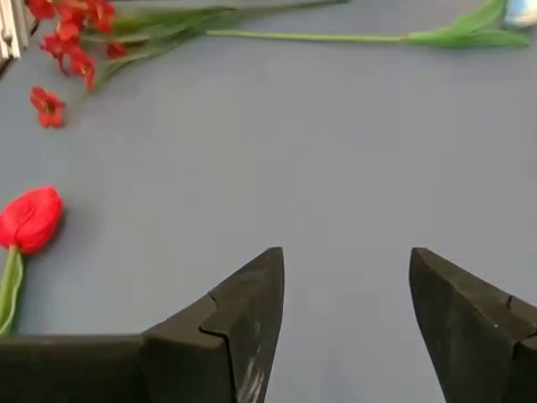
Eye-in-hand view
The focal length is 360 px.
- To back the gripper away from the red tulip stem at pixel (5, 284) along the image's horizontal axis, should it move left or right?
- right
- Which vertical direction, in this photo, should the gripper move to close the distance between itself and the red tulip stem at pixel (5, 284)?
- down
